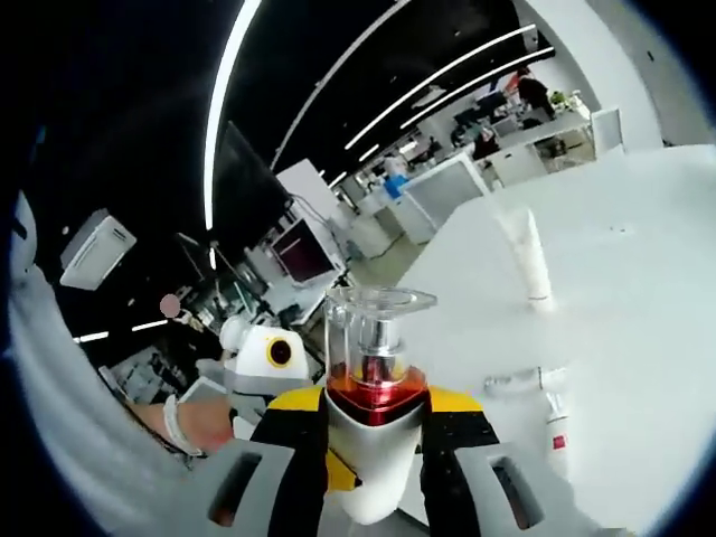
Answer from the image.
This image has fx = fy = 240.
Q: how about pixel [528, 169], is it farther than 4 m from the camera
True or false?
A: False
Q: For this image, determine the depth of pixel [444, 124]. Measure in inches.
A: ~170.3 in
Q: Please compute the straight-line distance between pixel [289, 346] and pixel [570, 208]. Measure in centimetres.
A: ~74.6 cm
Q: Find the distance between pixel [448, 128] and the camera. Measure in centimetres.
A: ~433.9 cm
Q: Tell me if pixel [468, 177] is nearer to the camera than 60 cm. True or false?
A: False
